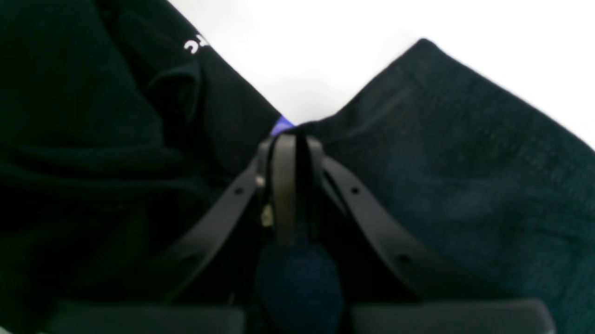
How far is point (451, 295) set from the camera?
4.8 cm

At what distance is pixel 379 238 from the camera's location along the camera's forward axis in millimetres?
63

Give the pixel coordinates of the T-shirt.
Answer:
(465, 185)

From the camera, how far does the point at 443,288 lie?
0.049 metres
